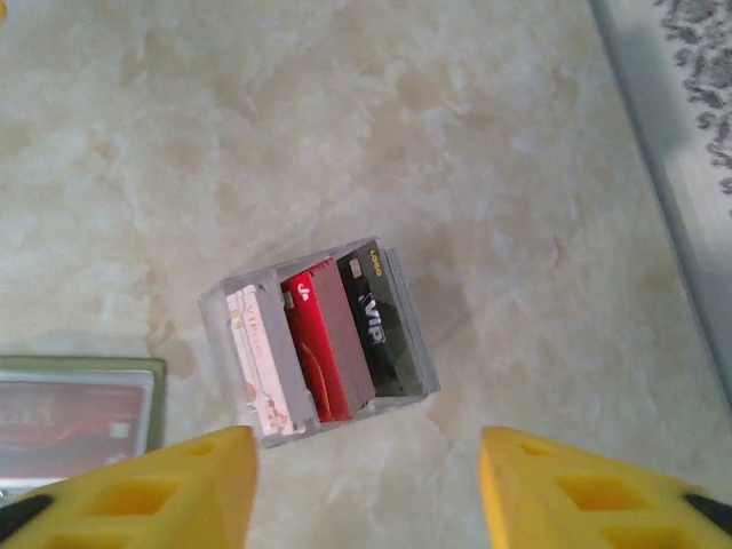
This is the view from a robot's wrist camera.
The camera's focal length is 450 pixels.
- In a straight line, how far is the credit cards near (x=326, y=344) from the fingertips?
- It measures 164 millimeters.
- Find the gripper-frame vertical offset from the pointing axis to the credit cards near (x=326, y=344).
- Go 72 millimeters down.
